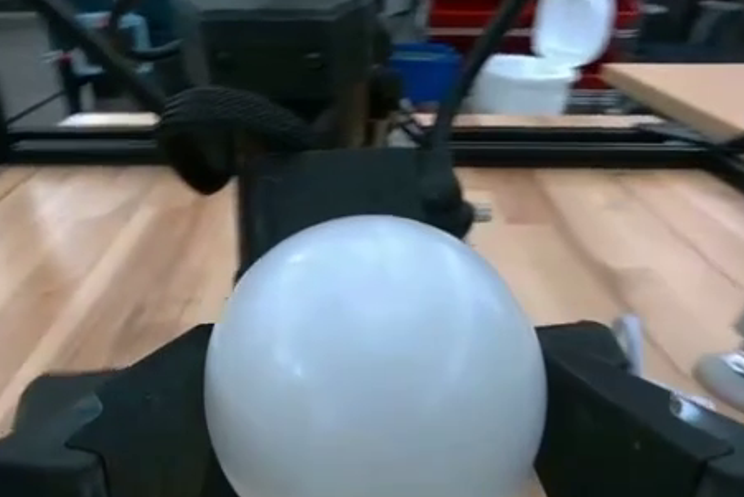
what is distance of the lightbulb to the camera -> 7.4 cm
